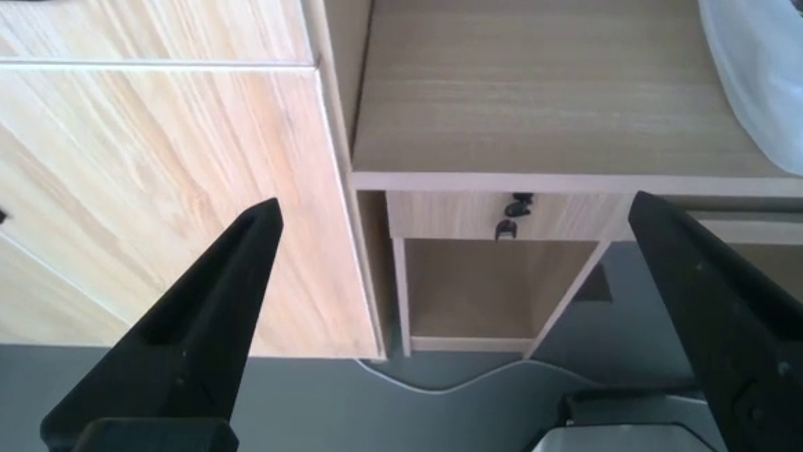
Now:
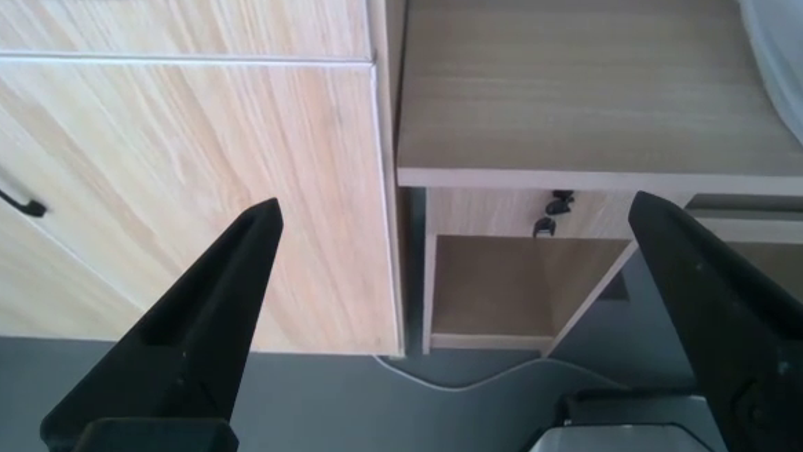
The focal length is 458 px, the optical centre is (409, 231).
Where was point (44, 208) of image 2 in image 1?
[4, 214]
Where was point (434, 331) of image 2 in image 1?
[413, 334]
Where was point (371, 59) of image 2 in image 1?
[314, 63]
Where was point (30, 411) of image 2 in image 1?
[7, 419]
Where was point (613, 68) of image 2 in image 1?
[574, 69]
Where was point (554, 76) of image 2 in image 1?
[514, 78]
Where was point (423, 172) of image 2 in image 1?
[381, 176]
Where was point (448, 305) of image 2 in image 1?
[427, 307]
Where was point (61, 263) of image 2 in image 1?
[28, 270]
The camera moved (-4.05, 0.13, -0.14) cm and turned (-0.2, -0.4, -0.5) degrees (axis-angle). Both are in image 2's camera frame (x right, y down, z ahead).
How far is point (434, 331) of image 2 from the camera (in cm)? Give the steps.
Same point in image 1: (413, 334)
Lens distortion: small
Without the rotation = (413, 334) rotated by (0.2, 0.4, 0.5) degrees = (415, 332)
Disparity in x = 415 - 434 = -19 px
Pixels from centre = 415 - 409 = 6 px
Depth = (focal length * move right - pixels from centre * move ahead) / disparity = (458 * (-4.05) - 6 * (-0.14)) / (-19) = (-1854.9 - (-0.84)) / (-19) = -1854.06 / (-19) = 97.6 cm
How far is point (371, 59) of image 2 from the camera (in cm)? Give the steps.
Same point in image 1: (314, 63)
Lens distortion: small
Without the rotation = (314, 63) rotated by (0.2, 0.4, 0.5) degrees = (319, 61)
Disparity in x = 319 - 371 = -52 px
Pixels from centre = 319 - 409 = -90 px
Depth = (focal length * move right - pixels from centre * move ahead) / disparity = (458 * (-4.05) - (-90) * (-0.14)) / (-52) = (-1854.9 - 12.6) / (-52) = -1867.5 / (-52) = 35.9 cm
